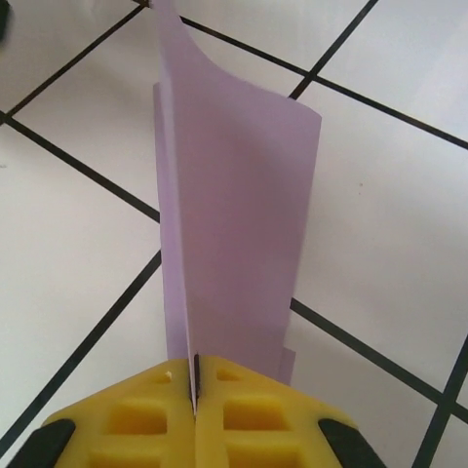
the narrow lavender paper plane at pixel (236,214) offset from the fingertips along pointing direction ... 6.5 centimetres
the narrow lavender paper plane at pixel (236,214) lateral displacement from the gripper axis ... 1.6 centimetres to the right
